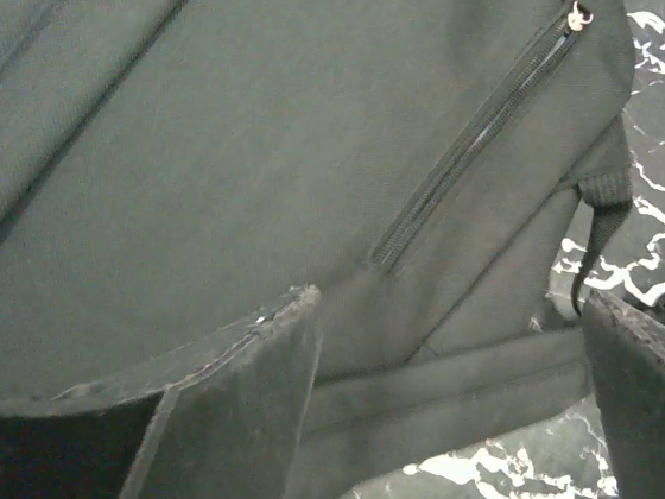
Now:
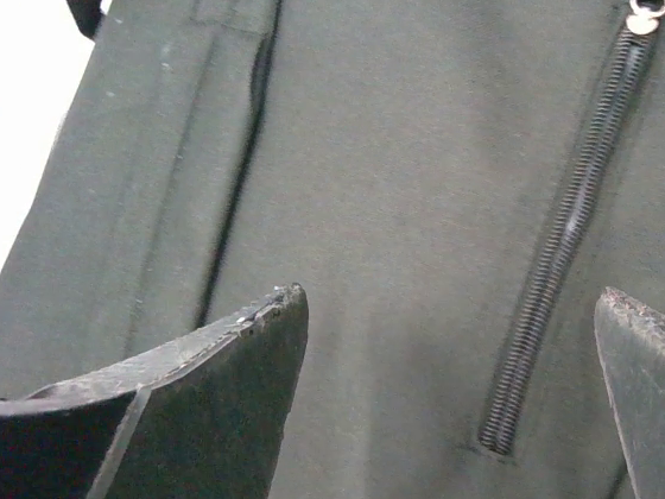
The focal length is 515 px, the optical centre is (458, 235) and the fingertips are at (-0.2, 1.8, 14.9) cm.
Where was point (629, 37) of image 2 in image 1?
[564, 28]
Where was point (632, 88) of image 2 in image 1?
[552, 62]
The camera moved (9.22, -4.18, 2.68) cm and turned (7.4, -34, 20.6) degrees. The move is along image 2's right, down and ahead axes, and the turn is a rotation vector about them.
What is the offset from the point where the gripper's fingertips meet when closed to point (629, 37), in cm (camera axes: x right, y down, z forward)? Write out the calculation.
In image 1: (564, 28)
Lens distortion: small
With the camera's turn undone = (564, 28) rotated by (-7.4, 34, -20.6) degrees = (847, -42)
Disparity in x = 847 - 629 = 218 px
Pixels from centre = 847 - 458 = 389 px
Depth = (focal length * move right - pixels from centre * move ahead) / disparity = (515 * 9.22 - 389 * 2.68) / 218 = (4748.3 - 1042.52) / 218 = 3705.78 / 218 = 17.0 cm
Right of the camera = (x - centre x) * depth / focal length = (629 - 458) * 17.0 / 515 = 5.6 cm
Down from the camera = (y - centre y) * depth / focal length = (37 - 235) * 17.0 / 515 = -6.5 cm
Offset = (right, down, depth) - fingertips = (5.6, -6.5, 17.0) - (-0.2, 1.8, 14.9) = (5.8, -8.3, 2.1) cm
Between the fingers? no
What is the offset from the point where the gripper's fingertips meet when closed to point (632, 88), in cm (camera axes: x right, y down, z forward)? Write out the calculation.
In image 1: (552, 62)
Lens distortion: small
With the camera's turn undone = (552, 62) rotated by (-7.4, 34, -20.6) degrees = (849, 2)
Disparity in x = 849 - 632 = 217 px
Pixels from centre = 849 - 458 = 391 px
Depth = (focal length * move right - pixels from centre * move ahead) / disparity = (515 * 9.22 - 391 * 2.68) / 217 = (4748.3 - 1047.88) / 217 = 3700.42 / 217 = 17.1 cm
Right of the camera = (x - centre x) * depth / focal length = (632 - 458) * 17.1 / 515 = 5.8 cm
Down from the camera = (y - centre y) * depth / focal length = (88 - 235) * 17.1 / 515 = -4.9 cm
Offset = (right, down, depth) - fingertips = (5.8, -4.9, 17.1) - (-0.2, 1.8, 14.9) = (6.0, -6.7, 2.2) cm
Between the fingers? no
